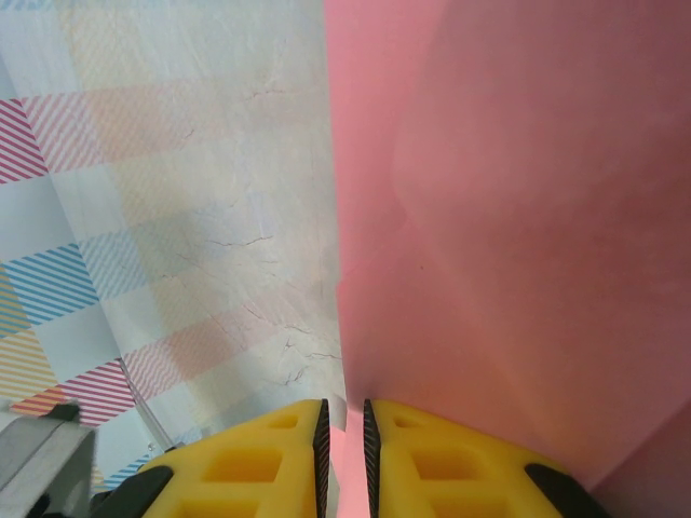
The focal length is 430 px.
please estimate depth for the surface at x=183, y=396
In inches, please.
11.5 inches
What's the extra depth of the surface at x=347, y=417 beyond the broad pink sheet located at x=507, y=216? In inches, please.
2.2 inches
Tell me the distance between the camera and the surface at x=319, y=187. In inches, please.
3.4 inches
